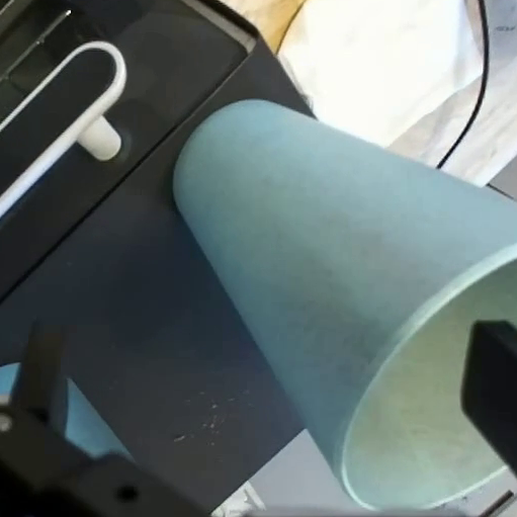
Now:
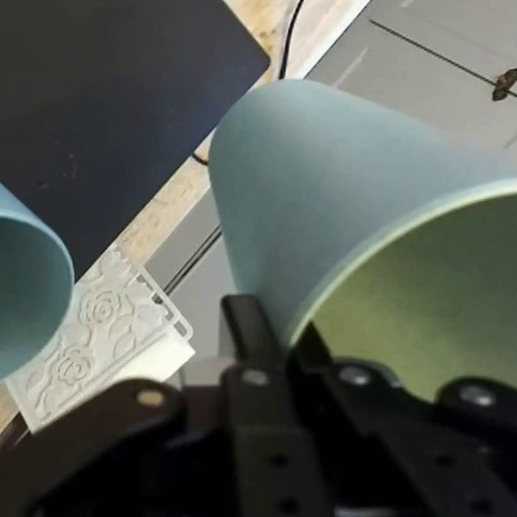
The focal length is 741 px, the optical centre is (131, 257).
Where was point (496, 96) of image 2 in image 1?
out of view
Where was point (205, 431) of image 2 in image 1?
on the gripper
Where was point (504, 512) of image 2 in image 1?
on the gripper
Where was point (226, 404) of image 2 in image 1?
on the gripper
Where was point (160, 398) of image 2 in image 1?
on the gripper
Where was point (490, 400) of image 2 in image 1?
on the gripper
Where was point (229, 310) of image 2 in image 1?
on the gripper
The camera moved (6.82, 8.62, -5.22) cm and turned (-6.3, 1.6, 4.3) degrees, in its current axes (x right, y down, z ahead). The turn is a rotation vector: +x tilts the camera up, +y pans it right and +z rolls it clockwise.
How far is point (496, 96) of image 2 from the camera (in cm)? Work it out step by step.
Same point in image 1: out of view, so can't triangulate
Depth: about 162.2 cm
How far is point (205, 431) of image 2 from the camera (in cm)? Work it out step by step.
Same point in image 1: it moves with the camera, so can't triangulate
Depth: about 12.2 cm
